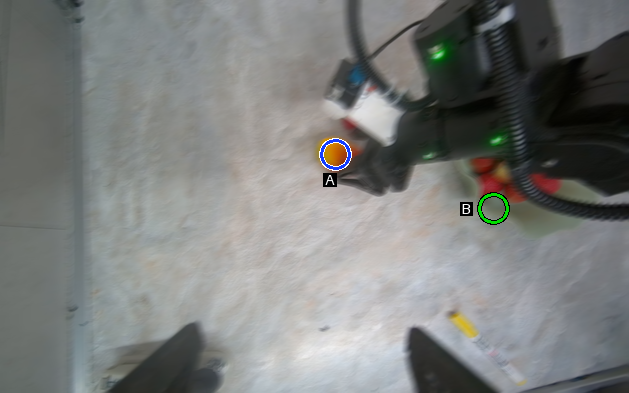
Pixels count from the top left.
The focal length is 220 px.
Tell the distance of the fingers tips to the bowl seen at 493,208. 0.434 meters
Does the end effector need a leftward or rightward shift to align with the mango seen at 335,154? right
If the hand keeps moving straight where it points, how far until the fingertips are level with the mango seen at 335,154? 0.285 meters
